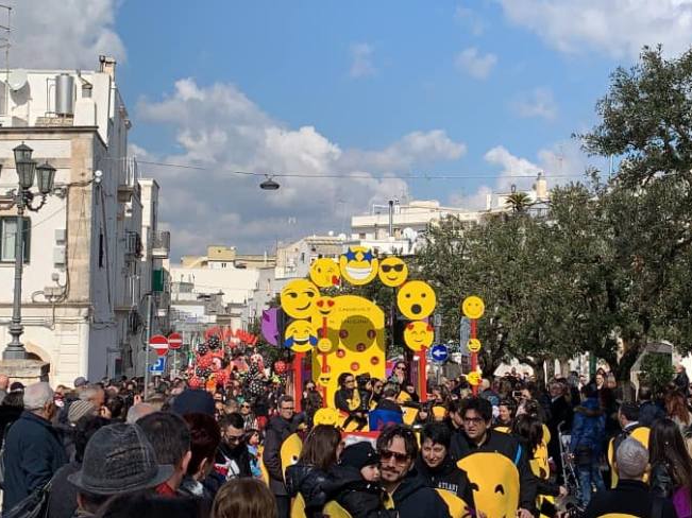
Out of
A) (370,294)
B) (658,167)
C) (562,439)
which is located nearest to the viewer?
(562,439)

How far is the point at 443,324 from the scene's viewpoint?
4442cm

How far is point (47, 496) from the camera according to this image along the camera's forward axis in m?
6.03

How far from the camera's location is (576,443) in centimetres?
1522

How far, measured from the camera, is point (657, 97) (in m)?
20.4

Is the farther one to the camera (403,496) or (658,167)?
(658,167)

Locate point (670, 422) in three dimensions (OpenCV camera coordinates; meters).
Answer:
(1.91, 0.97, 7.22)

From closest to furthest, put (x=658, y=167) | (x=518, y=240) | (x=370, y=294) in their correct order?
(x=658, y=167)
(x=518, y=240)
(x=370, y=294)

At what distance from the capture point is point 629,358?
2817 centimetres

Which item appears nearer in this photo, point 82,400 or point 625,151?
point 82,400

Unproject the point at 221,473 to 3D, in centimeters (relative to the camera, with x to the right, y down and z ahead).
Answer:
(-78, 136, 772)

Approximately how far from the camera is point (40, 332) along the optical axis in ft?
119

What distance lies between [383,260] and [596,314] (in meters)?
5.73

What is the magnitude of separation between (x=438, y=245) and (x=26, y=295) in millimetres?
16795

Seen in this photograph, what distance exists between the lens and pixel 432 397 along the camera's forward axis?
18443mm

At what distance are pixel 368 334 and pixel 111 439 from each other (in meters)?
24.5

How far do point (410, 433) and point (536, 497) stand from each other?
99.1 inches

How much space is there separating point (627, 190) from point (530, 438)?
506 inches

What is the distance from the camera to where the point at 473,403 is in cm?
895

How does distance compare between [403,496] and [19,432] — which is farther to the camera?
[19,432]

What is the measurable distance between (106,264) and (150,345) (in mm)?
15185

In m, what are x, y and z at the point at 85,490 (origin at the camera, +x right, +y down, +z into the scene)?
(-0.87, 0.77, 4.07)

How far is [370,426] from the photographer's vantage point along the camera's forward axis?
12837mm
